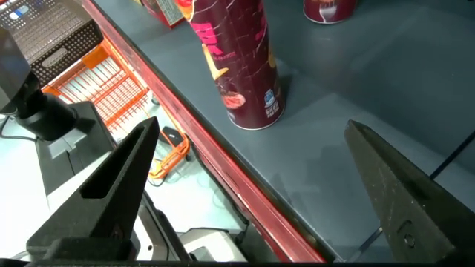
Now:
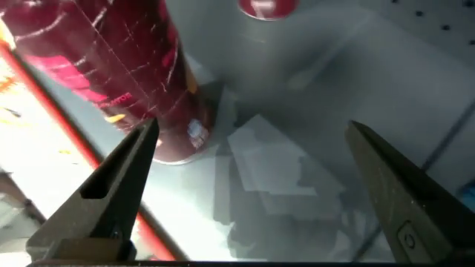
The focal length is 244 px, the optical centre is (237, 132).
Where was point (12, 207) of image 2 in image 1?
hidden
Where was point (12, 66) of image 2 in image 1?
[150, 71]
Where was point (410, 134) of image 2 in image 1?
out of view
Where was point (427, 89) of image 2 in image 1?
out of view
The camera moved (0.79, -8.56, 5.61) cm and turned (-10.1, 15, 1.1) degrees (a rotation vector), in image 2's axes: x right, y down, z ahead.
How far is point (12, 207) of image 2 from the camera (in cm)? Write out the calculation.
Same point in image 1: hidden, so can't triangulate
Depth by eye ≈ 34.3 cm
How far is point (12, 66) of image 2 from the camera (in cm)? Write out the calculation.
Same point in image 1: (150, 71)
Lens distortion: small
Without the rotation = (150, 71) rotated by (10.1, -15, -1.1) degrees = (57, 12)
Shift in y = 12 - 66 = -54 px
Pixels from centre = 12 - 132 = -120 px
Depth = (focal length × move down - pixels from centre × move ahead) / shift = (244 × (-8.56) - (-120) × 5.61) / (-54) = (-2088.64 - (-673.2)) / (-54) = -1415.44 / (-54) = 26.2 cm
